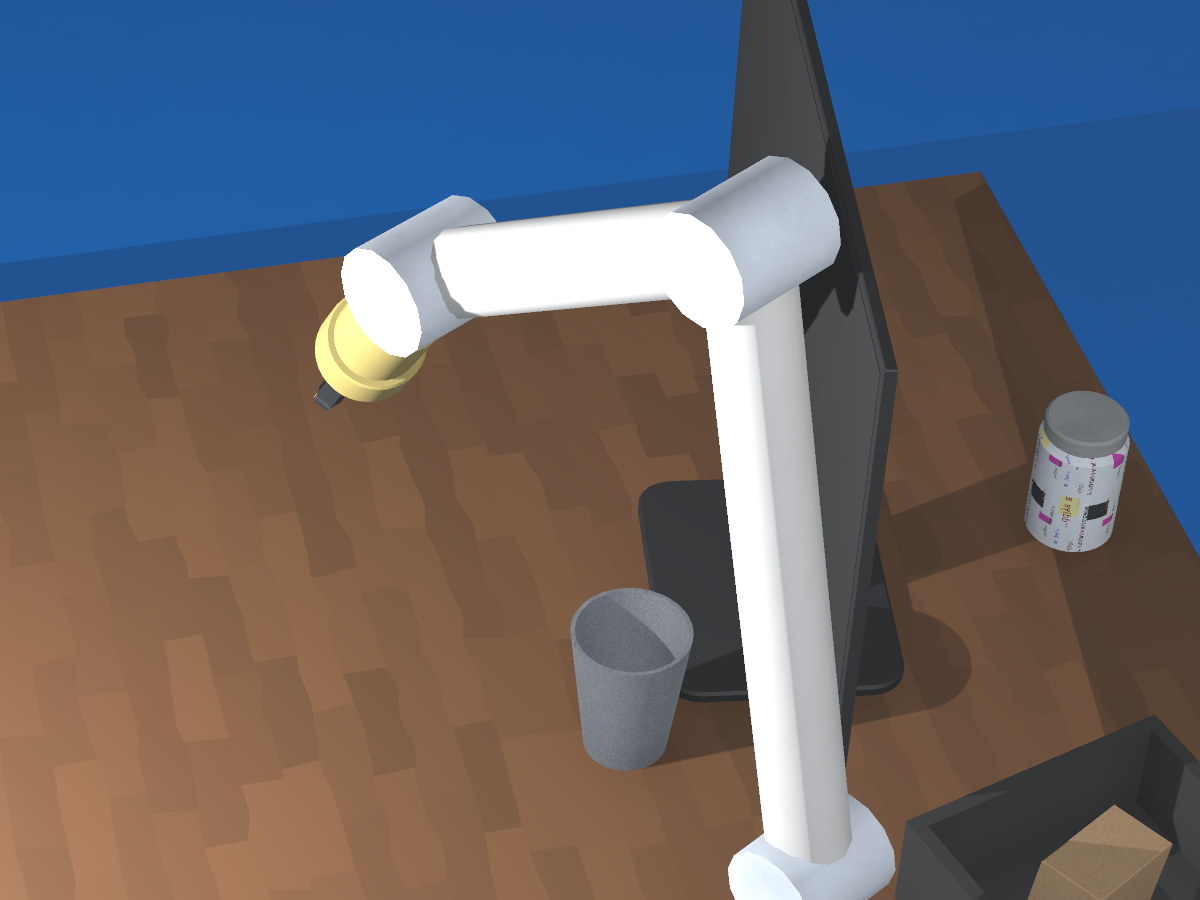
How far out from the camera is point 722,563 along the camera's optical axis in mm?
2399

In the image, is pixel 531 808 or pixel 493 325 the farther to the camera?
pixel 493 325

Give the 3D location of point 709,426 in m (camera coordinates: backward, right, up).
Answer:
(-2.525, 0.083, 0.018)

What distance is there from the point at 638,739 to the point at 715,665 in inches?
4.47

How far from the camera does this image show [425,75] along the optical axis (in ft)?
14.253

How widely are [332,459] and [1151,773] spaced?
657 millimetres

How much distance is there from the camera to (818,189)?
175.6 cm

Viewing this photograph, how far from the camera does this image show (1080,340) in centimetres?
399.7

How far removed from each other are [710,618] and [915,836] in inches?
11.34

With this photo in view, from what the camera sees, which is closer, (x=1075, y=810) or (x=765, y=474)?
(x=765, y=474)

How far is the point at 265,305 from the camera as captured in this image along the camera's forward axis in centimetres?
261.0

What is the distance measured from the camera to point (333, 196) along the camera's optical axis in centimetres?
414.6

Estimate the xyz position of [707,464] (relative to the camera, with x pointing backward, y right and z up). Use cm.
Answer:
(-249.3, 8.0, -1.1)

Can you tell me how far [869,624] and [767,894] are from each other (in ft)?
1.367

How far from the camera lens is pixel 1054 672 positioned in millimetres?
2345

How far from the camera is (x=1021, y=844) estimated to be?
2.208m

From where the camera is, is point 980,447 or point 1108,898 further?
point 980,447
